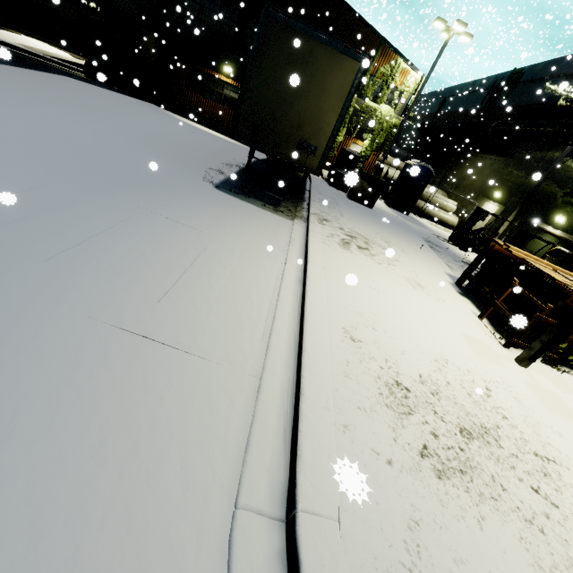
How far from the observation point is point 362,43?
1819 cm

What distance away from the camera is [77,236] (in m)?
4.07

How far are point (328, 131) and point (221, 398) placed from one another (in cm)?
700

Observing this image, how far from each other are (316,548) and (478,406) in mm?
3229

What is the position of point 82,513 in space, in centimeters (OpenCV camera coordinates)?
(-130, 145, 183)

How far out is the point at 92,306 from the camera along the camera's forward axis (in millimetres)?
3170

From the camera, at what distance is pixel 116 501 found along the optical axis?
1.94 metres

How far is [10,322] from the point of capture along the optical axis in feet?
8.73

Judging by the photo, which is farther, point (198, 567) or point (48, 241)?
point (48, 241)

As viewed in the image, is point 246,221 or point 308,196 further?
point 308,196

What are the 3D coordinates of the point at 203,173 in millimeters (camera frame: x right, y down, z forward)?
(-2602, -3558, 9000)

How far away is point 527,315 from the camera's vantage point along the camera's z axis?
7004 millimetres

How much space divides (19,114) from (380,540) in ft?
35.2

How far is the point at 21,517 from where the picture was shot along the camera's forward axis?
5.63 feet

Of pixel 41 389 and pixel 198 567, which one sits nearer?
pixel 198 567

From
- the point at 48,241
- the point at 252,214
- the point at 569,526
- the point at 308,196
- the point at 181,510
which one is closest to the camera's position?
the point at 181,510

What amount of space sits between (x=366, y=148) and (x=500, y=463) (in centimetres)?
2151

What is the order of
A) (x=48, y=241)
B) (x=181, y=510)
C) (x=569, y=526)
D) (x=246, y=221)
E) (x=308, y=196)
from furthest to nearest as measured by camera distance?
(x=308, y=196) → (x=246, y=221) → (x=48, y=241) → (x=569, y=526) → (x=181, y=510)

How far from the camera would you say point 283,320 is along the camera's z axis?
418 centimetres

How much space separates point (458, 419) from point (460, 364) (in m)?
1.41

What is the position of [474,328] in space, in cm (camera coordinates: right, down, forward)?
(417, 92, 634)

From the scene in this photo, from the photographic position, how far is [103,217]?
4.73 m

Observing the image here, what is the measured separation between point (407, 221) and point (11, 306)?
55.4 ft
